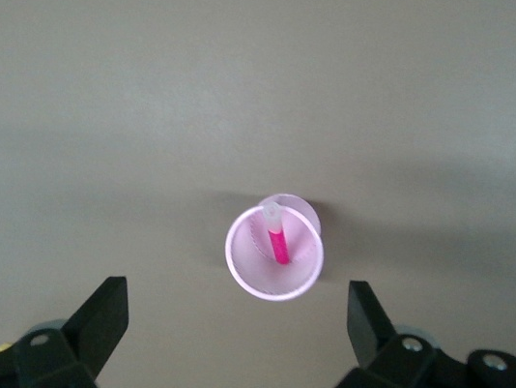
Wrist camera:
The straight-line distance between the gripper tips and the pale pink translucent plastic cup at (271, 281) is 8.8 inches.
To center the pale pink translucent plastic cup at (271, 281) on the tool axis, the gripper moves 0.8 inches to the right and 3.1 inches down.
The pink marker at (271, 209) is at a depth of 12.9 inches.
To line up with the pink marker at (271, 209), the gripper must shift right.
